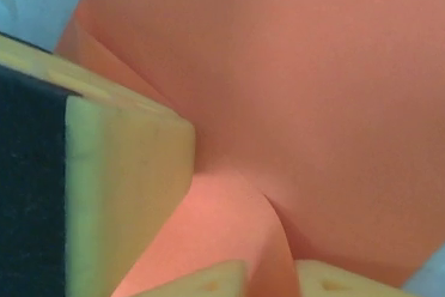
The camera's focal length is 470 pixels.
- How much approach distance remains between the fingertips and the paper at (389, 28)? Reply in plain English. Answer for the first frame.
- The approach depth from the fingertips to the paper at (389, 28) is about 14mm.
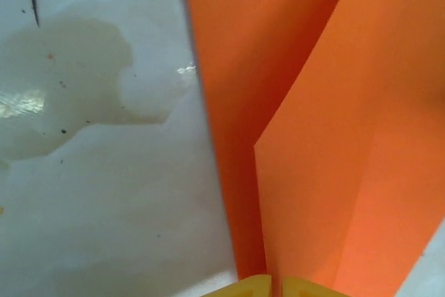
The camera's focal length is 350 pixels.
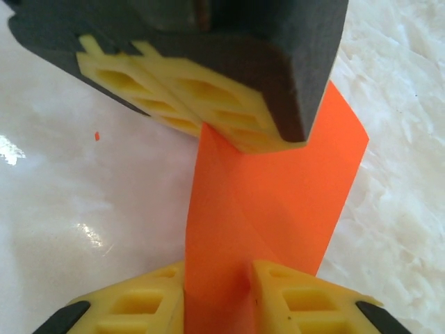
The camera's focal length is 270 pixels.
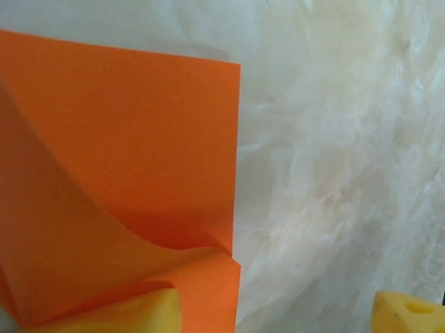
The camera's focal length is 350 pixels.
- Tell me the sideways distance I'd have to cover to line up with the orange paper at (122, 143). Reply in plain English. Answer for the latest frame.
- To be in line with the orange paper at (122, 143), the fingertips should slide 35mm to the left.
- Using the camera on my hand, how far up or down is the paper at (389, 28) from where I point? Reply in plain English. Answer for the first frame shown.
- Looking through the wrist camera, the vertical separation between the gripper's forward line and the paper at (389, 28) is 48mm up.
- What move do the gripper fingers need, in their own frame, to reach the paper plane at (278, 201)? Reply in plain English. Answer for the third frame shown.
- In the end effector's own frame, reaching the paper plane at (278, 201) takes a move of 24mm to the right, 7mm up and 34mm forward.
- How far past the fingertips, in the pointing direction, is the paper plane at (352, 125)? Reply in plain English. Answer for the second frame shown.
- The axial distance from the jaws to the paper plane at (352, 125) is 32mm.
